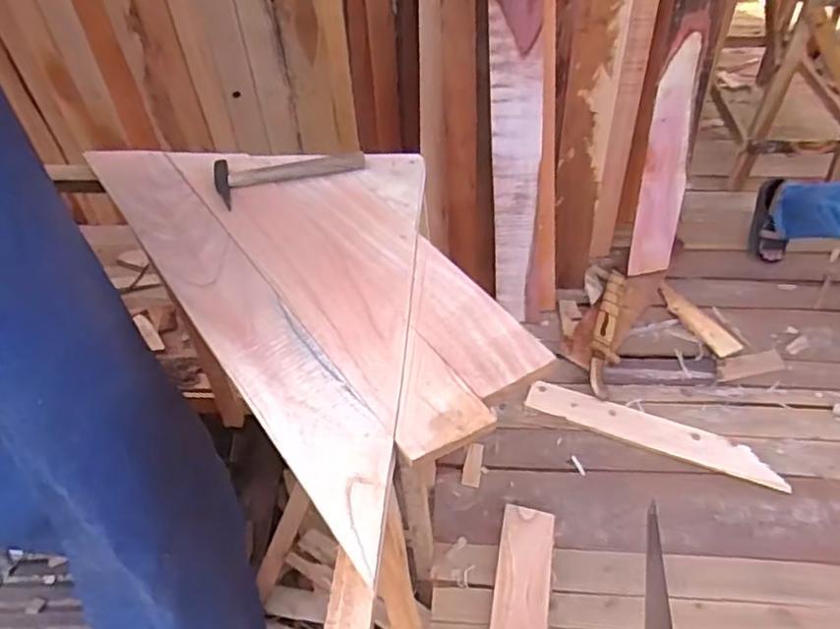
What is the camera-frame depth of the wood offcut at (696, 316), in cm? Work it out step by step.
Edges: (660, 285), (735, 354)
Physical span across the view ≈ 29.3 cm
Span in pixels = sqrt((735 - 660)^2 + (354 - 285)^2) = 102 px
Focal length ≈ 630 px
Depth = focal length * physical span / span in pixels = 630 * 29.3 / 102 = 181.0 cm
